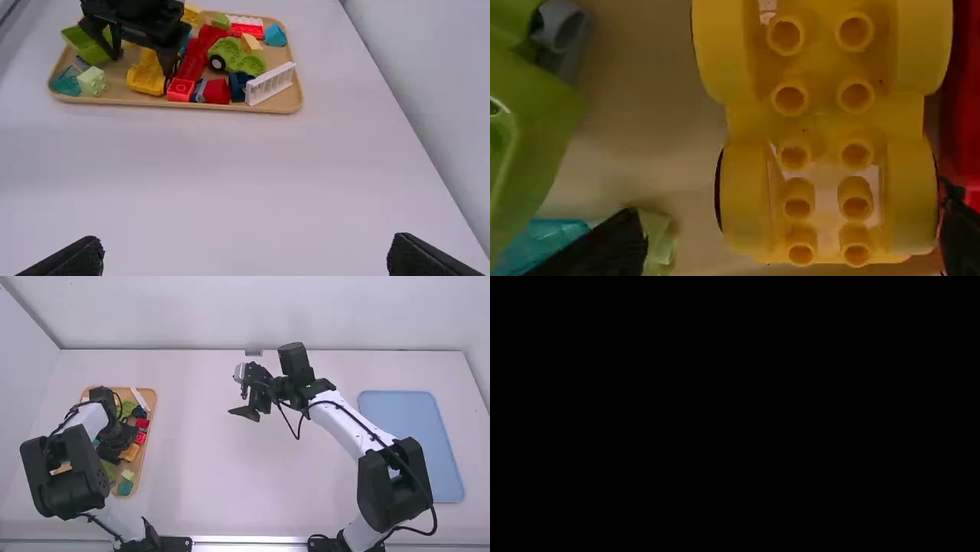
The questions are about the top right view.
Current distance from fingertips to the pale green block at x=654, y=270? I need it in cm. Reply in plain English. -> The gap from the gripper tips to the pale green block at x=654, y=270 is around 5.7 centimetres.
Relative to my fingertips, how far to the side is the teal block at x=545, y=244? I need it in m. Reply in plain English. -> The lateral offset of the teal block at x=545, y=244 from the gripper fingertips is 0.091 metres left.
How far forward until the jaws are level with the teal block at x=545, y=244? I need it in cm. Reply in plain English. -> Looking down the gripper's axis, the fingertips are behind the teal block at x=545, y=244 by 3.1 centimetres.
